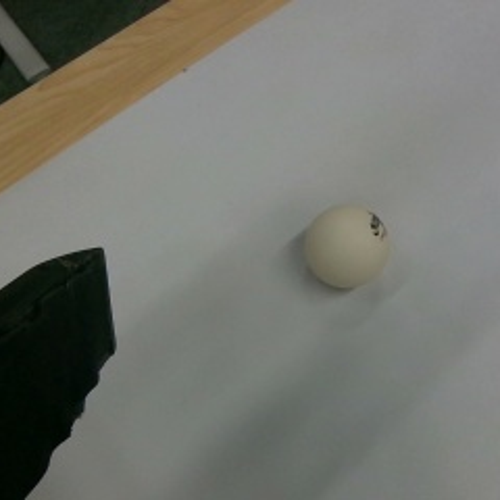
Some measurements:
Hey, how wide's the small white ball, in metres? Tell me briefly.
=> 0.039 metres
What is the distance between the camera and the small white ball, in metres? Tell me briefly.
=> Depth: 0.202 metres.
